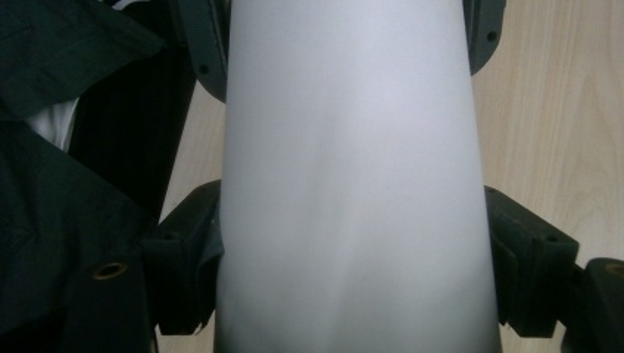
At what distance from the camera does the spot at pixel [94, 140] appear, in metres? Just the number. 0.251
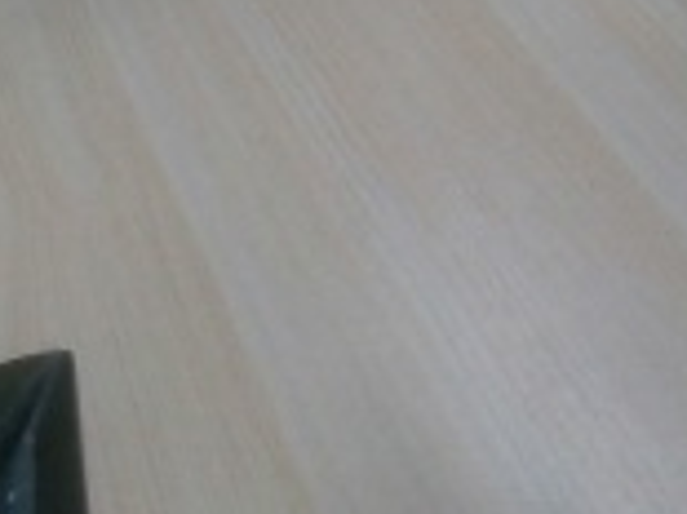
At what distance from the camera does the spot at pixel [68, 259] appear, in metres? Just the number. 0.187
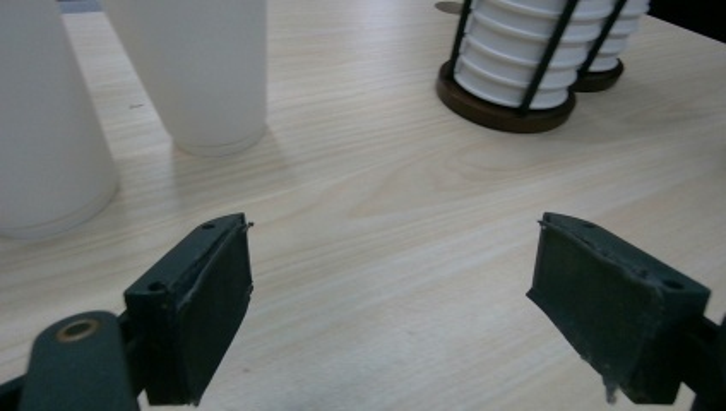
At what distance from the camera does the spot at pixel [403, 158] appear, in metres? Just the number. 0.232
